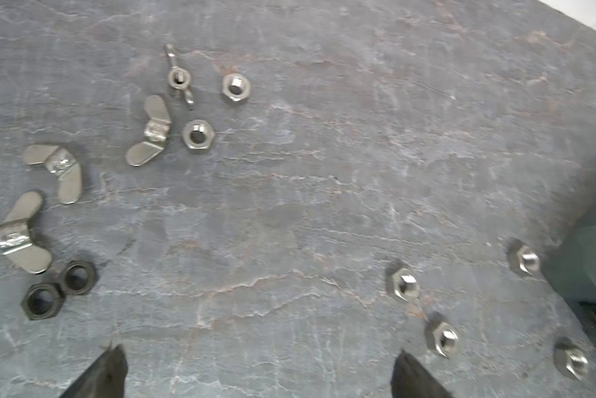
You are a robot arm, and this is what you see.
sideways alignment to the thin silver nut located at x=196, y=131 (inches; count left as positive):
+2
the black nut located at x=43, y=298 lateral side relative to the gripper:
left
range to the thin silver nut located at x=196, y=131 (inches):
11
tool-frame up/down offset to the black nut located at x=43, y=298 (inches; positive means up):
-3
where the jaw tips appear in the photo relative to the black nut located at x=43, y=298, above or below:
below
